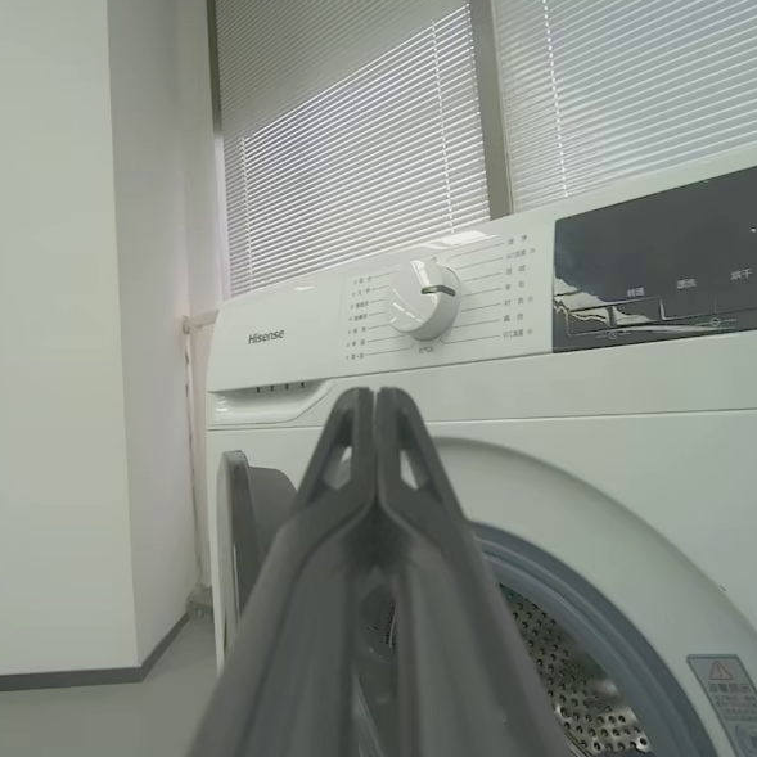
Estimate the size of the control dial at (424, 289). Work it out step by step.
Physical span: about 5.5 cm
Edges: (414, 337), (431, 262)
Apparent span = sqrt((431 - 414)^2 + (337 - 262)^2) = 77 px
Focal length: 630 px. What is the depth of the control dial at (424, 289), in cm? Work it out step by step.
Distance from the camera = focal length * physical span / apparent span = 630 * 5.5 / 77 = 45.0 cm
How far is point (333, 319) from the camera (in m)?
0.546
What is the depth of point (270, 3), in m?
2.465
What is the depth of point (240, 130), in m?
2.568
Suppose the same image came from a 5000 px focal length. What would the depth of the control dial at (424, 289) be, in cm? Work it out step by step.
Distance from the camera = focal length * physical span / apparent span = 5000 * 5.5 / 77 = 357.1 cm
